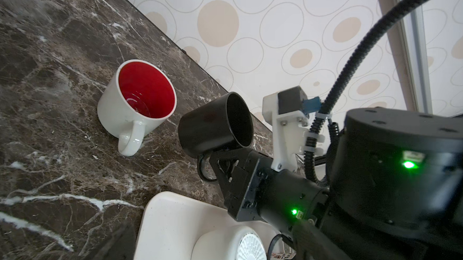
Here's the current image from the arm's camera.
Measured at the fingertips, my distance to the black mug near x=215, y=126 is 15.6cm.
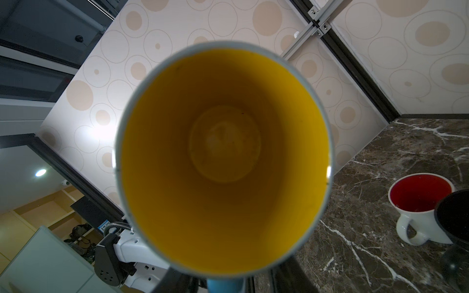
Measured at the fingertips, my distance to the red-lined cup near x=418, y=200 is 43.9cm.
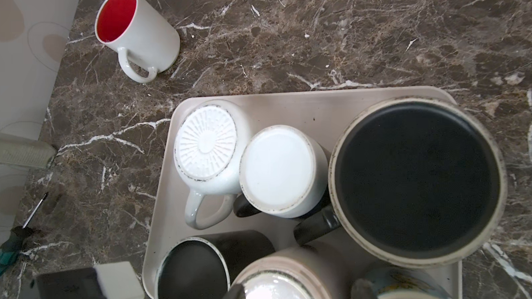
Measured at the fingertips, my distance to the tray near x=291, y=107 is 24.0cm.
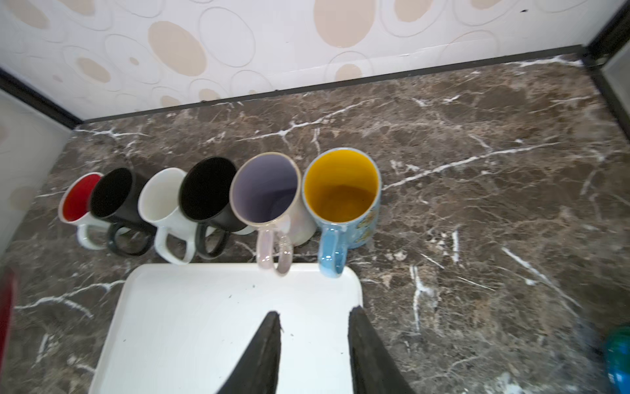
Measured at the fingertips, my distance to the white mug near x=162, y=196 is 35.5cm.
